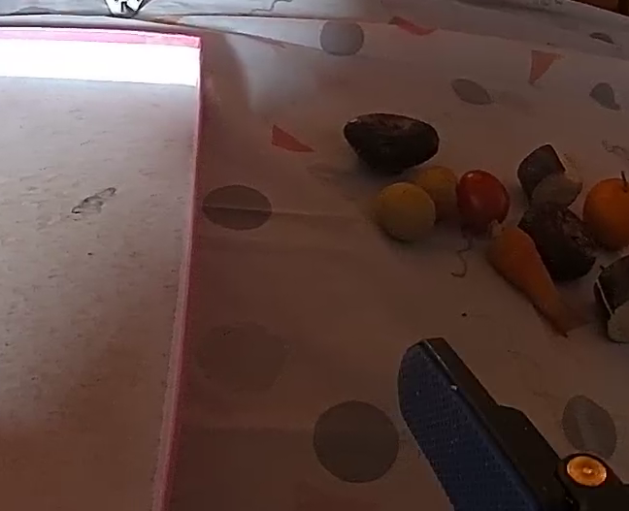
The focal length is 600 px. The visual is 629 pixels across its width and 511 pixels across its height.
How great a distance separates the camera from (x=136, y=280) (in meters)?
0.222

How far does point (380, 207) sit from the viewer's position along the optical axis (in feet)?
0.900

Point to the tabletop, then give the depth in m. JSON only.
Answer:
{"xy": [300, 312], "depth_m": 0.233}

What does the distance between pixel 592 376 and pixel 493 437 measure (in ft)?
0.617

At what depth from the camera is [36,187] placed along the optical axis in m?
0.244

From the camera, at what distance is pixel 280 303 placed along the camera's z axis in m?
0.234

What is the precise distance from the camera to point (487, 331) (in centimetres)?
25.0

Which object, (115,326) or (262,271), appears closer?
(115,326)

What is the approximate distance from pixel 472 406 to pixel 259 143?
23.1 cm

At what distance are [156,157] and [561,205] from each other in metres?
0.209

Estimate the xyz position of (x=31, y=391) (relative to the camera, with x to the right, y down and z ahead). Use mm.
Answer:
(-91, 48, 179)

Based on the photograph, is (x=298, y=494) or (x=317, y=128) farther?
(x=317, y=128)

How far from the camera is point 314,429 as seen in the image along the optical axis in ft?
0.653

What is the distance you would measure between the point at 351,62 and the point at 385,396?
248mm

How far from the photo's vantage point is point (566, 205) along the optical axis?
0.318m

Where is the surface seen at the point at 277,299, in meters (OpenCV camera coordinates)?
(-0.014, 0.017, 0.236)

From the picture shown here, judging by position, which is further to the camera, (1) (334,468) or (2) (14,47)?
(2) (14,47)

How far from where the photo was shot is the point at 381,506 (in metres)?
0.184
